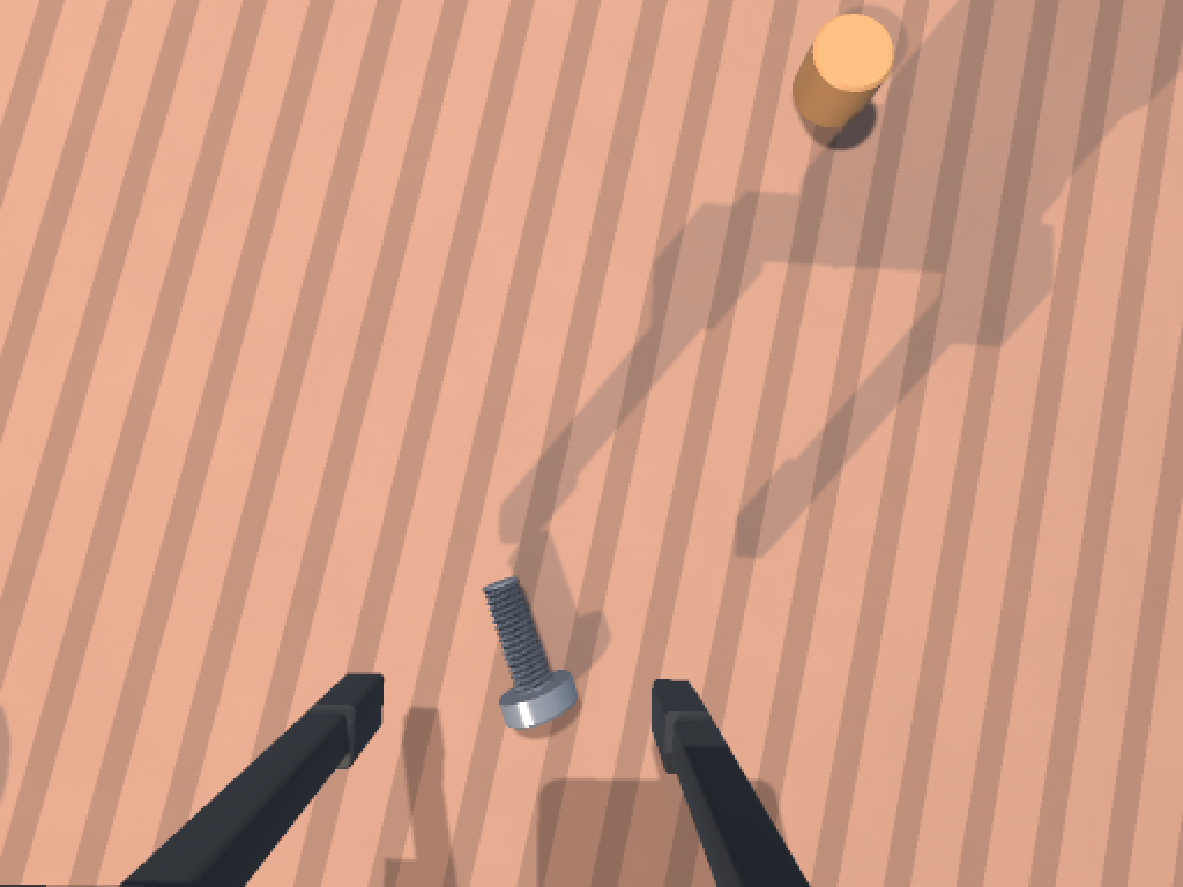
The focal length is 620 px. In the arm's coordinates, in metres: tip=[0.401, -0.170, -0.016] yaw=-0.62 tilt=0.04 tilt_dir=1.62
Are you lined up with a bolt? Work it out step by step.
Bolt: pixel (525, 661)
Where the gripper would land: (529, 667)
Error right in the image ~ -0.001 m
Error up in the image ~ 0.002 m
Image right, in the arm's axes = (cos(yaw), sin(yaw)) = (cos(-0.62), sin(-0.62)) = (0.814, -0.581)
Image up, in the arm's axes = (-sin(yaw), cos(yaw)) = (0.581, 0.814)
Move = error right * image right + error up * image up = -0.001 * (0.814, -0.581) + 0.002 * (0.581, 0.814) = (0.000, 0.002) m
Goal = tip + move = (0.401, -0.170) + (0.000, 0.002) = (0.401, -0.168) m
Distance to move = sqrt(0.000**2 + 0.002**2) = 0.002 m
Lined up (within 0.02 m)? 0.002 < 0.02, so yes
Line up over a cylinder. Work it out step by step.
Cylinder: pixel (842, 70)
Where the gripper would land: (529, 667)
Error right in the image ~ 0.091 m
Error up in the image ~ 0.186 m
Image right, in the arm's axes = (cos(yaw), sin(yaw)) = (cos(-0.62), sin(-0.62)) = (0.814, -0.581)
Image up, in the arm's axes = (-sin(yaw), cos(yaw)) = (0.581, 0.814)
Move = error right * image right + error up * image up = 0.091 * (0.814, -0.581) + 0.186 * (0.581, 0.814) = (0.182, 0.099) m
Goal = tip + move = (0.401, -0.170) + (0.182, 0.099) = (0.583, -0.071) m
Distance to move = sqrt(0.182**2 + 0.099**2) = 0.207 m
Lined up before moving (within 0.02 m)? 0.207 >= 0.02, so no
